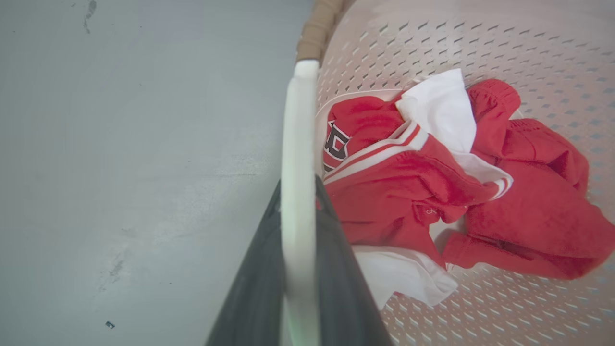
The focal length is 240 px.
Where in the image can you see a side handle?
(298, 144)

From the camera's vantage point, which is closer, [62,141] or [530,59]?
[530,59]

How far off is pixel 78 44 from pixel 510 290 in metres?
0.524

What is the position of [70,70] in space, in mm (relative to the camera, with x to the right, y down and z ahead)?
(-261, -105, 249)

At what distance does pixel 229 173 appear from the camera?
0.851 ft

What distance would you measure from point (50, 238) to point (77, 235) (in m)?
0.034

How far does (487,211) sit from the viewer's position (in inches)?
9.07

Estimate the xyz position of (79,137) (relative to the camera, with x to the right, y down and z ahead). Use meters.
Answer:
(-0.250, -0.031, 0.251)

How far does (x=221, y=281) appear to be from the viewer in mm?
260

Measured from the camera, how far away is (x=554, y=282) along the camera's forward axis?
8.44 inches

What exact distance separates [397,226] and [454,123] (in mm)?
108

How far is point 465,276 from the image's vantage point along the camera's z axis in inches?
9.69

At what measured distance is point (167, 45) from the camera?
0.830ft

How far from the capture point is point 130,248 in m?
0.254

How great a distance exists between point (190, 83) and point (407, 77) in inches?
8.77

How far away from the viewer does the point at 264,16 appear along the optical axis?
255 mm

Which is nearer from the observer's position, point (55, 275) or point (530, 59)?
point (530, 59)

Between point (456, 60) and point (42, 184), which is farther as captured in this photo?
point (42, 184)
